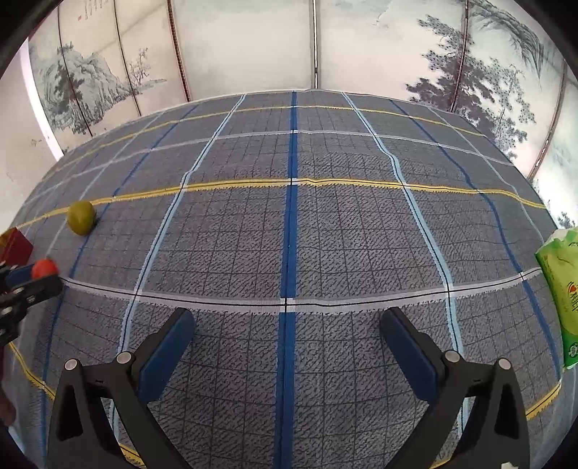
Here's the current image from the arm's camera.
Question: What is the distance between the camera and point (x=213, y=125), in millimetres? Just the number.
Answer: 285

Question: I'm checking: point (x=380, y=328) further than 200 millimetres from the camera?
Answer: no

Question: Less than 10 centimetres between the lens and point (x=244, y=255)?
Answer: no

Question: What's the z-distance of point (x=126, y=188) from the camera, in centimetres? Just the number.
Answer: 20.5

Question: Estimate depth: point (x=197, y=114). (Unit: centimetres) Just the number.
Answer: 33.0

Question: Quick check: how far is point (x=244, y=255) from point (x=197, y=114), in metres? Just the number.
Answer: 0.337

